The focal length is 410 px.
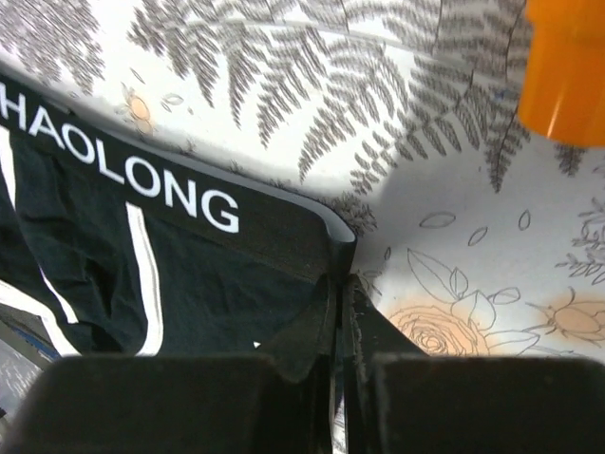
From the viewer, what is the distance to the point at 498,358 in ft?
0.106

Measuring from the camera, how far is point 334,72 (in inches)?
4.82

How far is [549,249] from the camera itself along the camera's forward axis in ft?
0.375

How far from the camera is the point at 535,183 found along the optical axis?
107 mm

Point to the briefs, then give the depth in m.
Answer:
(174, 246), 0.199 m

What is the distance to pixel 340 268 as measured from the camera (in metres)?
0.152

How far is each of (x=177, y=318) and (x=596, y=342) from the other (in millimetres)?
192

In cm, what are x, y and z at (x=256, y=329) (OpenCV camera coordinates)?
(-2.1, 4.8, 19.5)

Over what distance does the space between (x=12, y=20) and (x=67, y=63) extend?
0.103 feet

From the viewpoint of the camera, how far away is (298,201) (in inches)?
6.08

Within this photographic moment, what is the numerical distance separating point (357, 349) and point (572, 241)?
0.245 feet

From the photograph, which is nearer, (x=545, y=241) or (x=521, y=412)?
(x=521, y=412)

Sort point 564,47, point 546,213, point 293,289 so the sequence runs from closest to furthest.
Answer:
point 564,47 → point 546,213 → point 293,289

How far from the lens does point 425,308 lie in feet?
0.494

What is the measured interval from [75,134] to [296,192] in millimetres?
111

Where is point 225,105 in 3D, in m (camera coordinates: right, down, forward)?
(-0.027, -0.043, 0.151)

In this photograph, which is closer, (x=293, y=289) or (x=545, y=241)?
(x=545, y=241)

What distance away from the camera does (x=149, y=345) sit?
0.258 m
